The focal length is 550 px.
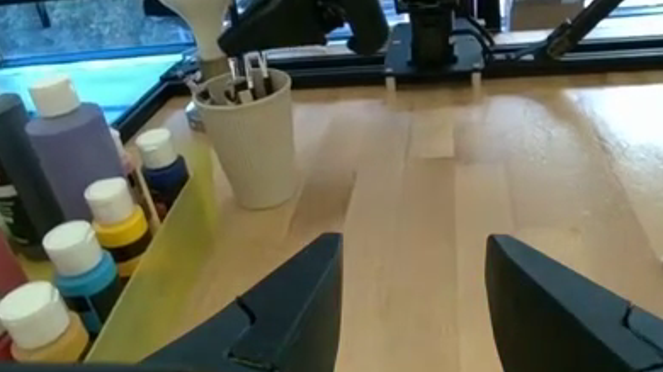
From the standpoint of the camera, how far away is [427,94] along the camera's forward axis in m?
0.670

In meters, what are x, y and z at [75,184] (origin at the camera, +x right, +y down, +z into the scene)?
(-0.178, -0.002, 0.392)

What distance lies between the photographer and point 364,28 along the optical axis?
38.3 cm

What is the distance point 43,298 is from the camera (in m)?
0.284

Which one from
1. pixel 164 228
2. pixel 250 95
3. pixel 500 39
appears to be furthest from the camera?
pixel 500 39

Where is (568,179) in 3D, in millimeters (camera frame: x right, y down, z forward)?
(211, -6, 477)

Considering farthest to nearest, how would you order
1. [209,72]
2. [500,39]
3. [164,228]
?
[500,39], [209,72], [164,228]

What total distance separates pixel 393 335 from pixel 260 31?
0.808 ft

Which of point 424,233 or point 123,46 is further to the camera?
point 123,46

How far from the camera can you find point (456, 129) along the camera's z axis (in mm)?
583

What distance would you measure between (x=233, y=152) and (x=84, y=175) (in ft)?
0.395

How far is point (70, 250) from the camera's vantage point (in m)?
0.322

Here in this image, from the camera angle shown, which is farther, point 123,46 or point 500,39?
point 123,46

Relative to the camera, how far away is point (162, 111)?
740 mm

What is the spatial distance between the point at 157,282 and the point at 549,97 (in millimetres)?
469

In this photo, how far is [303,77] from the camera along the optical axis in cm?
73.2

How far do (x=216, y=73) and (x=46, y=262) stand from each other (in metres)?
0.280

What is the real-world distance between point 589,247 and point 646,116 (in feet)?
0.772

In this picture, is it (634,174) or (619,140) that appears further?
(619,140)

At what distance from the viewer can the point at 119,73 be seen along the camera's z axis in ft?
11.310

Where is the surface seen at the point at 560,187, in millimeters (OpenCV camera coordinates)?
(199, 1, 466)

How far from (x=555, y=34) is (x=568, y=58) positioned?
0.035 meters

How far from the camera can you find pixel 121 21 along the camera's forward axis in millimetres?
3467
